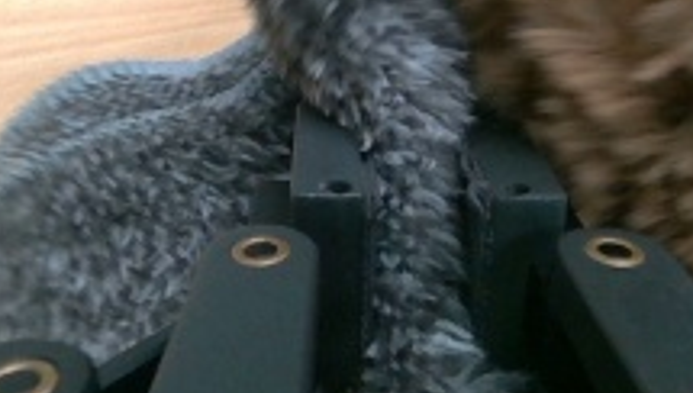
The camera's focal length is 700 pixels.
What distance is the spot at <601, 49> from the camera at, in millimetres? 90 millimetres.
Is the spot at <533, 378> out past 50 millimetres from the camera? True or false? True.
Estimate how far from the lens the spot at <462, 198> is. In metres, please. 0.094 metres.
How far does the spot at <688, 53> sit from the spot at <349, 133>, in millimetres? 45 millimetres.
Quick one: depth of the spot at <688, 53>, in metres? 0.085 metres.
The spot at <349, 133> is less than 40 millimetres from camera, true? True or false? False.
